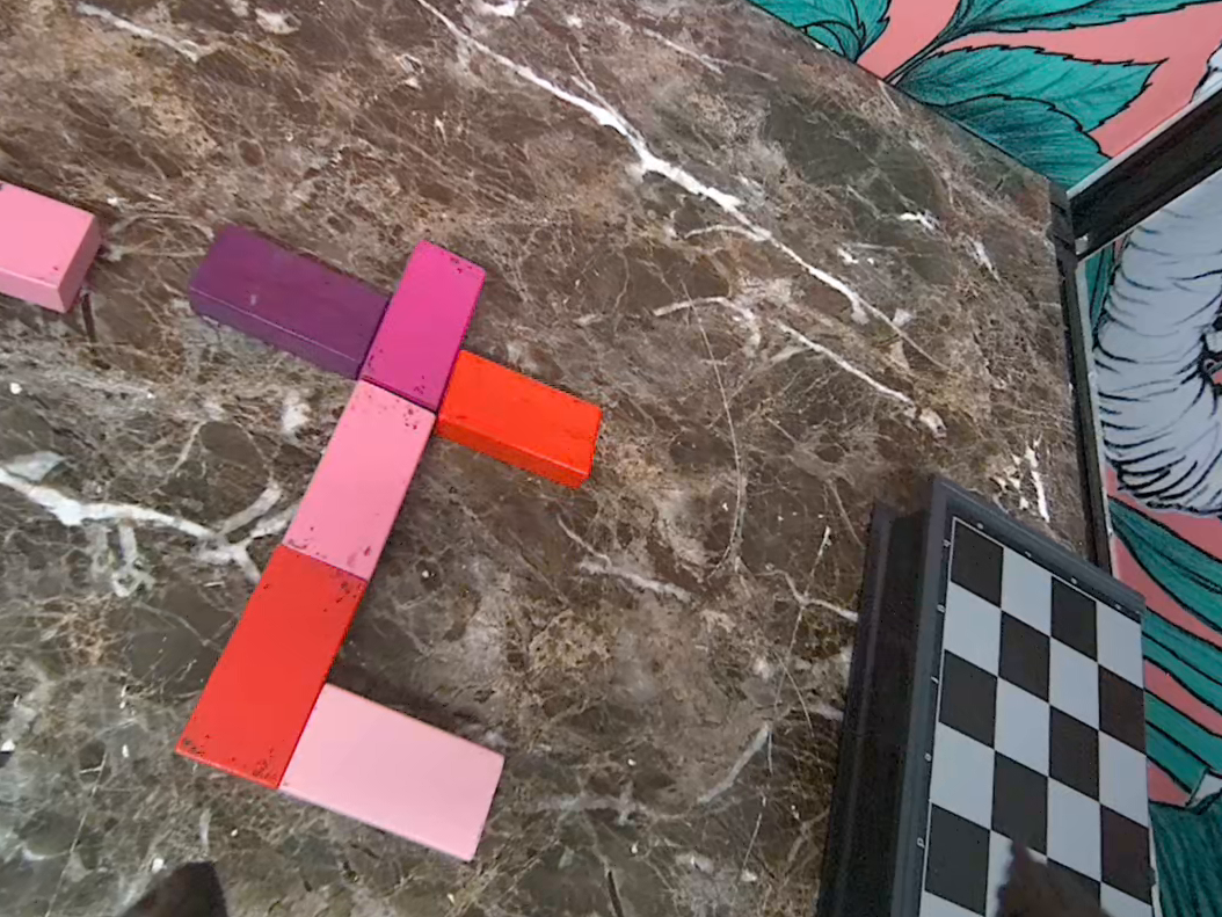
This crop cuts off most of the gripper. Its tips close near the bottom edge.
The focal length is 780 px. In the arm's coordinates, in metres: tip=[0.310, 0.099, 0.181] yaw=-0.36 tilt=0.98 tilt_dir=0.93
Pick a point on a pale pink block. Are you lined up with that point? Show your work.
Pale pink block: at (388, 770)
Spot straight below the gripper: (397, 879)
Gap right in the picture ≈ -0.008 m
Gap up in the picture ≈ 0.027 m
Picture right, in the arm's axes = (cos(yaw), sin(yaw)) = (cos(-0.36), sin(-0.36)) = (0.936, -0.352)
Picture up, in the arm's axes = (-sin(yaw), cos(yaw)) = (0.352, 0.936)
Move = gap right * picture right + gap up * picture up = -0.008 * (0.936, -0.352) + 0.027 * (0.352, 0.936) = (0.002, 0.028) m
New position = tip + move = (0.310, 0.099) + (0.002, 0.028) = (0.312, 0.127) m
Distance to move = sqrt(0.002^2 + 0.028^2) = 0.028 m
Lined up (within 0.02 m)? 0.028 >= 0.02, so no
